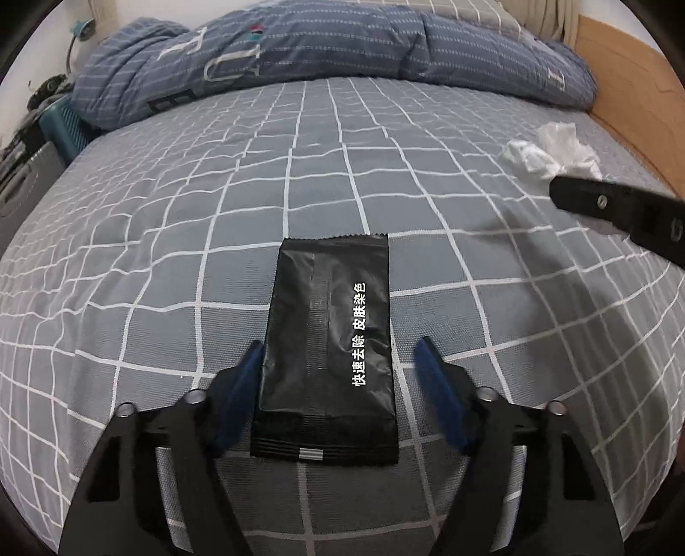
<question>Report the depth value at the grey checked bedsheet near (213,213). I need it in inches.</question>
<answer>6.5 in</answer>
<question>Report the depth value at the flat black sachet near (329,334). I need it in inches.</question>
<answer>4.5 in</answer>
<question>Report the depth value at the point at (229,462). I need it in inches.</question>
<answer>3.2 in</answer>
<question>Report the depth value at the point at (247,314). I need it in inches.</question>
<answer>4.7 in</answer>
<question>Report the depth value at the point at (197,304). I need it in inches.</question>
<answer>4.8 in</answer>
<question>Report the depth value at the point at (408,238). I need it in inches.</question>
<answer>5.9 in</answer>
